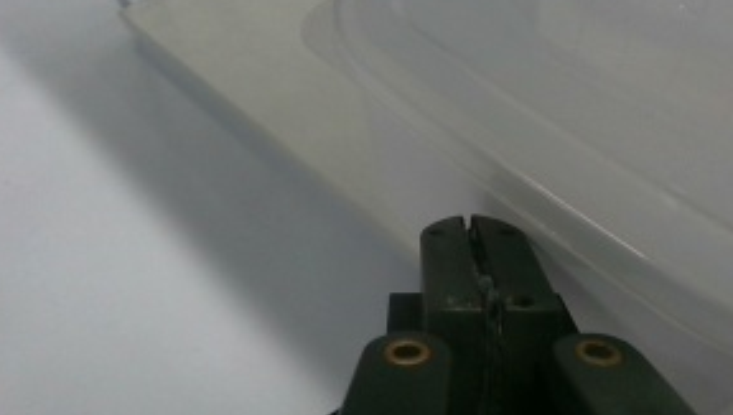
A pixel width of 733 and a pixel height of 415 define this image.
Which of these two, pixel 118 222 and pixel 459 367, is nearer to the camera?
pixel 459 367

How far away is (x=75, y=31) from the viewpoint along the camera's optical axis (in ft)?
0.868

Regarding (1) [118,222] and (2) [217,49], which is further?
(2) [217,49]

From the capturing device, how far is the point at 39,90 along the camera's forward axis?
0.242 meters

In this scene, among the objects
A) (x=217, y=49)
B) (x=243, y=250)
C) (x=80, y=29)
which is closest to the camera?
(x=243, y=250)

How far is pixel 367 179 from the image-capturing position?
0.172m

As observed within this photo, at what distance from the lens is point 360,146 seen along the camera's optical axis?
18.1cm

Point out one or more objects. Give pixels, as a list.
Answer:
- translucent plastic tub [698,118]

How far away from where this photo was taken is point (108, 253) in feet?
0.616

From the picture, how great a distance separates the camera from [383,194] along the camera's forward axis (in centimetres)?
16.8

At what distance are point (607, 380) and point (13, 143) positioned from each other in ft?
0.765

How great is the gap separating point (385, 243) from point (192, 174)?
0.253 ft

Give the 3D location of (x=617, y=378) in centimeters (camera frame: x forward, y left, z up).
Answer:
(6.3, -3.0, -2.0)

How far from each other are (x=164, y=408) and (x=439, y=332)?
4.19 inches

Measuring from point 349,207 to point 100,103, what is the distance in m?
0.125

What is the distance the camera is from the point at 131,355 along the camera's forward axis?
16.5 cm

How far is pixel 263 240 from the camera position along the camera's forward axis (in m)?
0.183

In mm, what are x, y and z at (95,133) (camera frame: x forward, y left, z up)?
(222, 102, 28)
